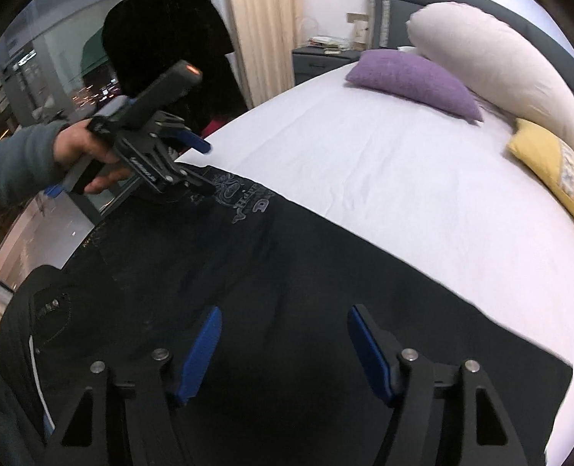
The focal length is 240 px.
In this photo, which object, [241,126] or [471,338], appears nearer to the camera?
[471,338]

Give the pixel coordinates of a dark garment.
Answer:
(168, 39)

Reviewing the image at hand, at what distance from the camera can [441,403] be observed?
0.421 ft

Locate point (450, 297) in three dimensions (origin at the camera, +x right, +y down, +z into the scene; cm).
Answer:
(16.2, 6.1, 18.6)

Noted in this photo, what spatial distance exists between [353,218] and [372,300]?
12.2 cm

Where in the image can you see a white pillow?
[493, 58]

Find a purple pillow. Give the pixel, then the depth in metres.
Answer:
(412, 83), 0.483 metres

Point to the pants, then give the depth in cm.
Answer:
[282,287], 20.8 cm

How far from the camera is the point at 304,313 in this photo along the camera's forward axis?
0.193 metres

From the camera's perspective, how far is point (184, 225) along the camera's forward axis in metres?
0.258

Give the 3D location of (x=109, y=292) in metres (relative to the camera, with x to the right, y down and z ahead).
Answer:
(-0.206, 0.066, 0.211)

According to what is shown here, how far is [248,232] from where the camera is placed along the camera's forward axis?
0.247 metres

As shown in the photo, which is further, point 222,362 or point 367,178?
point 367,178

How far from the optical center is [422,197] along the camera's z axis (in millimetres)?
306

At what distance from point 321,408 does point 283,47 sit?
6.287 feet

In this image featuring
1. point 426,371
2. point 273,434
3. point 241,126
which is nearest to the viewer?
point 426,371

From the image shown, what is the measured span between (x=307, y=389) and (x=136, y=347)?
0.167 meters

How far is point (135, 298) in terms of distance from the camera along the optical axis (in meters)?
0.207

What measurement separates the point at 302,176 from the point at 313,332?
229 millimetres

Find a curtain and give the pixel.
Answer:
(263, 31)

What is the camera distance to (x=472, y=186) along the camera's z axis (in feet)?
1.044

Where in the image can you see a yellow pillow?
[550, 165]

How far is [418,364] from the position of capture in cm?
6.4
